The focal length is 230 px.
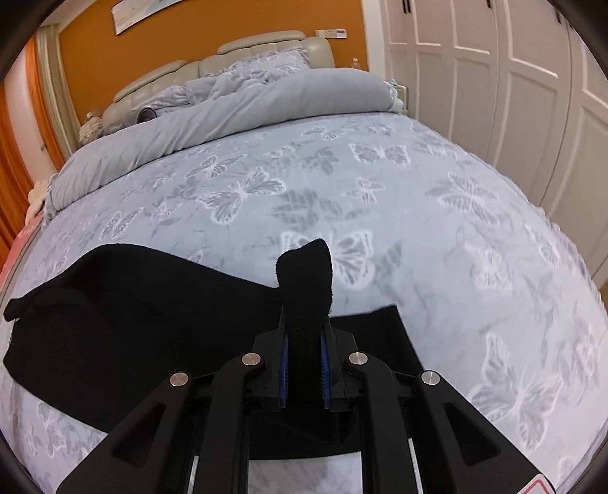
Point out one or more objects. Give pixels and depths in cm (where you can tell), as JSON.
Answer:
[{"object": "butterfly-print bed cover", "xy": [418, 212], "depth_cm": 29.8}, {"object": "beige headboard", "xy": [258, 49]}, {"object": "rolled grey duvet", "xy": [227, 113], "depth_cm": 63.6}, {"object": "black pants", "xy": [144, 304]}]

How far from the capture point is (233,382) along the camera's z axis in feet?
0.200

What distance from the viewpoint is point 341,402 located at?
0.061 m

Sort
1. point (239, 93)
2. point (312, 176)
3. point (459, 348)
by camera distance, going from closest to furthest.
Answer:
point (459, 348) → point (312, 176) → point (239, 93)

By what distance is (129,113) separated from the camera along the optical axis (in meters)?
0.855

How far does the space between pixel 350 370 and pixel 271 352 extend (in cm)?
2.8

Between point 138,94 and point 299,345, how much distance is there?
2.029 m

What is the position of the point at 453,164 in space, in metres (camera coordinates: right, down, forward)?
(0.303, -0.186, 0.385)

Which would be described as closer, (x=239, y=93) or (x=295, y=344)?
(x=295, y=344)

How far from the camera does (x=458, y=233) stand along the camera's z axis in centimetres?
26.1

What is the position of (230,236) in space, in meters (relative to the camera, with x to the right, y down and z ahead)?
(-0.103, -0.026, 0.315)

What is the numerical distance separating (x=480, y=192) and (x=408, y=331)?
11.83 inches

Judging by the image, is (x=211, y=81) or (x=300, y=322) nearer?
(x=300, y=322)

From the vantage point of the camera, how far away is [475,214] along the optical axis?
281 mm

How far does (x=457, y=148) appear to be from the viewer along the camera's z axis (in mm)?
447

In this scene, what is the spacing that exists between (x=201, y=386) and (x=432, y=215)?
1.064 ft

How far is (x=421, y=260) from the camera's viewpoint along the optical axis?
242 mm

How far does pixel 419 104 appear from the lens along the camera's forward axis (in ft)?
4.279
